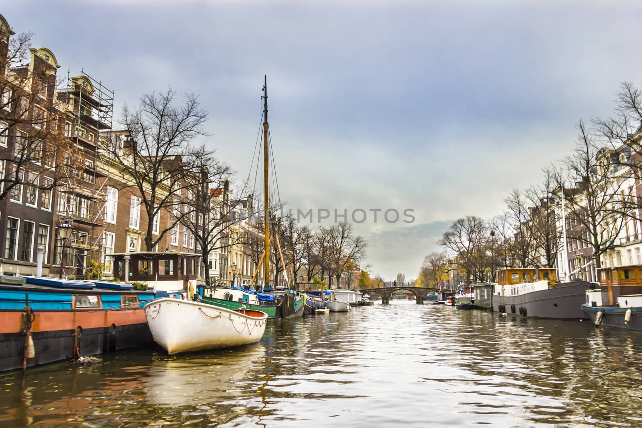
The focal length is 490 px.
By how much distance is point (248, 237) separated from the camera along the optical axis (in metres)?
63.9

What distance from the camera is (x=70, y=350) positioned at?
15.0 meters

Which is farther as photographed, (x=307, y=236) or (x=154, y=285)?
(x=307, y=236)

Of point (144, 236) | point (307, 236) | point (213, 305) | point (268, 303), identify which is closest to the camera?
point (213, 305)

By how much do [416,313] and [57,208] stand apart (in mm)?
39516

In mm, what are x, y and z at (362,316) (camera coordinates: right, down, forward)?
(4208, 10408, 49750)

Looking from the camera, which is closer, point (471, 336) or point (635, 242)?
point (471, 336)

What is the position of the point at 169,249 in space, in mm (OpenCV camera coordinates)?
(-16321, 3805, 52906)

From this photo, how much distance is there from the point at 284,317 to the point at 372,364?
26.1 metres

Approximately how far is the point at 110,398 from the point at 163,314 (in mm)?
6223

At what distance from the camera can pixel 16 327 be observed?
1298cm

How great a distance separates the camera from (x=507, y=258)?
230 feet

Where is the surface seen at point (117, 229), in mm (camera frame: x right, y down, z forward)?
(-17768, 1365, 42844)

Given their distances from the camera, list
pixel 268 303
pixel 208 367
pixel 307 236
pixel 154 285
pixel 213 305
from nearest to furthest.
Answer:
1. pixel 208 367
2. pixel 213 305
3. pixel 154 285
4. pixel 268 303
5. pixel 307 236

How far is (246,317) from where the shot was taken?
19359mm

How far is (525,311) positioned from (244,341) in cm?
3353

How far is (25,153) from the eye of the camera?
2283 cm

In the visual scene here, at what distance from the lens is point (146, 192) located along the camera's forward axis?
1935 inches

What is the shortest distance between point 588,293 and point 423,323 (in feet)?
38.9

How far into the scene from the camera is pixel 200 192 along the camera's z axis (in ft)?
129

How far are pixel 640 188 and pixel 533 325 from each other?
29.7 metres

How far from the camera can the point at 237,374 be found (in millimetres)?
13320

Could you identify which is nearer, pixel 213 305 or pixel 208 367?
pixel 208 367
